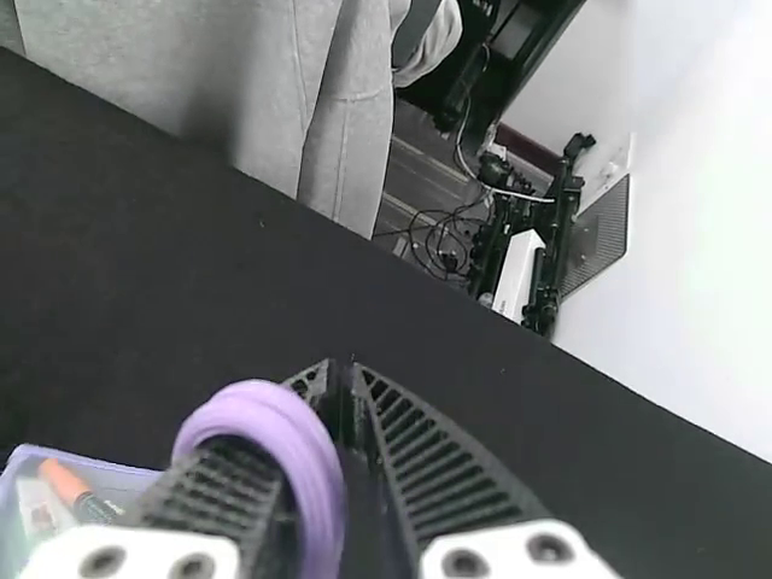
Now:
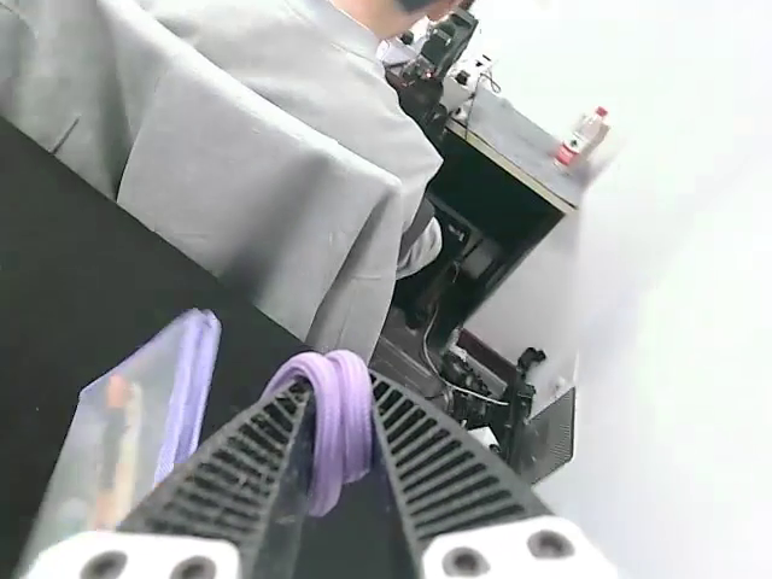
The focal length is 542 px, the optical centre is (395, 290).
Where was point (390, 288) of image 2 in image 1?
[388, 107]
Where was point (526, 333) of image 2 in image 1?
[572, 117]
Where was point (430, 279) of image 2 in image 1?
[458, 69]
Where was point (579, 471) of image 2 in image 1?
[631, 268]
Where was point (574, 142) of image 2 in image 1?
out of view
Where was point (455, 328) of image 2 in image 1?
[491, 124]
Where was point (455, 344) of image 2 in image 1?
[492, 142]
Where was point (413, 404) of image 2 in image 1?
on the gripper
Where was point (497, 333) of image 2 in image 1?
[539, 122]
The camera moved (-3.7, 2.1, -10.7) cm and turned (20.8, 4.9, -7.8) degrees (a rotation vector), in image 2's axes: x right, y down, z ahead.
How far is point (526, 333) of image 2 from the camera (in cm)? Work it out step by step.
Same point in image 1: (572, 117)
Lens distortion: small
Without the rotation = (572, 117) rotated by (-20.8, -4.9, 7.8) degrees = (523, 341)
Parallax in y = 341 - 333 = 8 px, too small to triangulate
Estimated depth ≈ 189.8 cm
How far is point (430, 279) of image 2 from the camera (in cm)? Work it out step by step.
Same point in image 1: (458, 69)
Lens distortion: small
Without the rotation = (458, 69) rotated by (-20.8, -4.9, 7.8) degrees = (422, 284)
Parallax in x = 422 - 430 = -8 px, too small to triangulate
Estimated depth ≈ 186.3 cm
